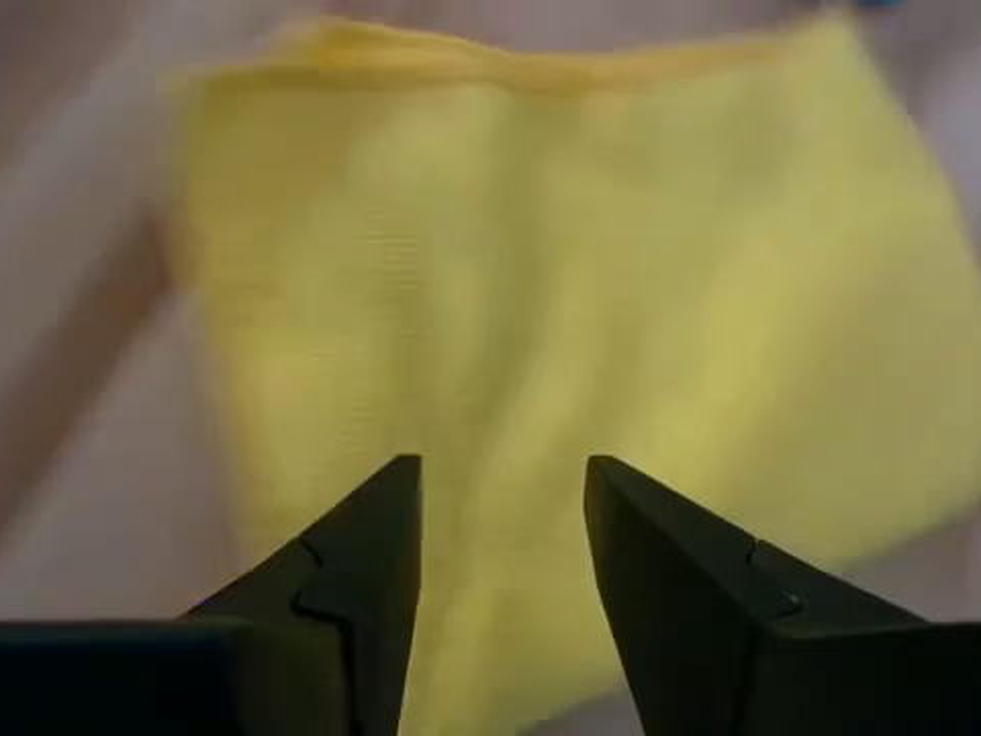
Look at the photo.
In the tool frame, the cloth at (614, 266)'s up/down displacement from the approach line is twenty-four millimetres up.
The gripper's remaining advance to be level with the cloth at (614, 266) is sixty-eight millimetres.
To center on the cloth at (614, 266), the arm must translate right.
